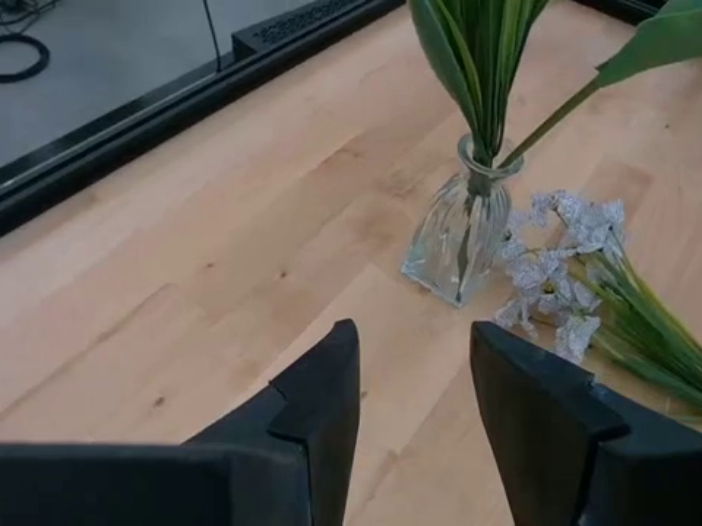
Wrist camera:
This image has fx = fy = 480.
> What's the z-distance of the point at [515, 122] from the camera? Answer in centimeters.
43.3
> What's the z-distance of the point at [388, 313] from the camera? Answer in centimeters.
31.1
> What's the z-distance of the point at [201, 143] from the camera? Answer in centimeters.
40.0
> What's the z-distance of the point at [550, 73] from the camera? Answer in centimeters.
48.7
